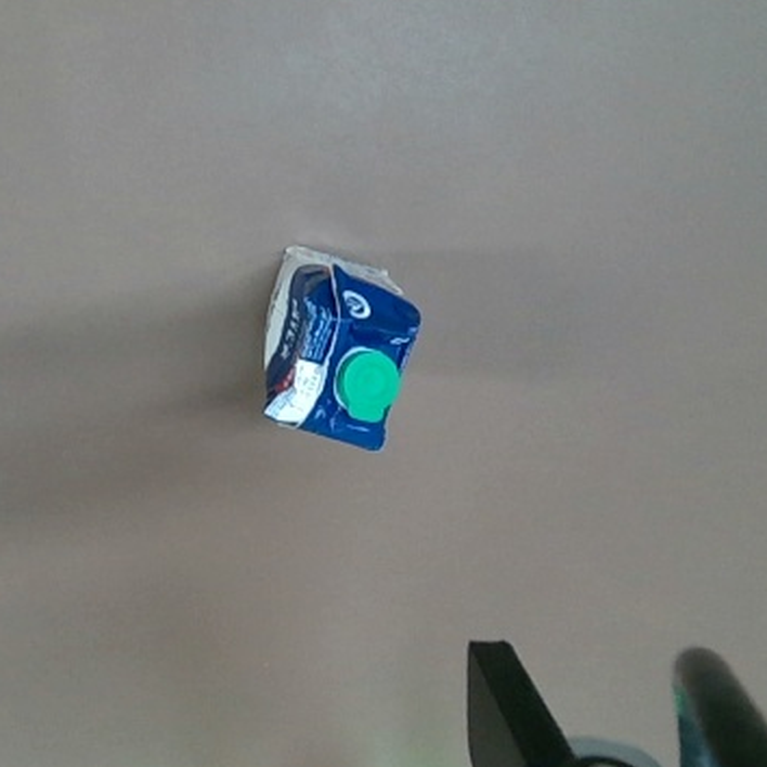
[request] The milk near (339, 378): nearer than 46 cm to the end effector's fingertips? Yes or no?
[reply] Yes.
